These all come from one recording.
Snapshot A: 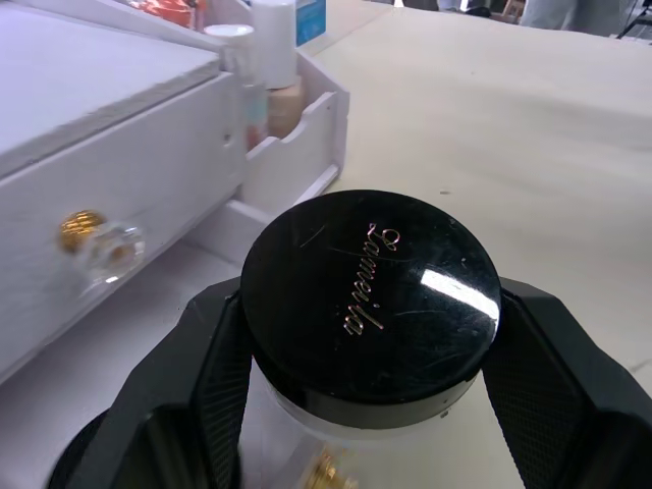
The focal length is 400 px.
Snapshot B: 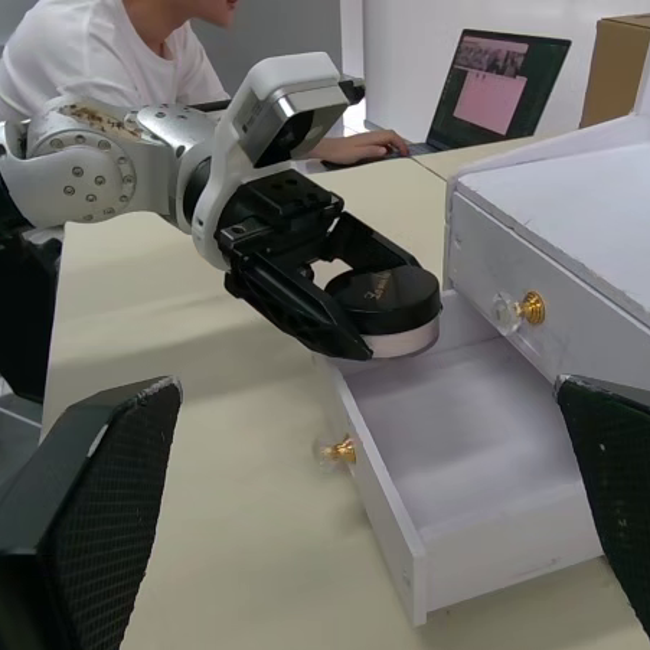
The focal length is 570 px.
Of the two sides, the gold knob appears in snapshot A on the left.
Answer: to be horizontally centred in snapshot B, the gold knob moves left.
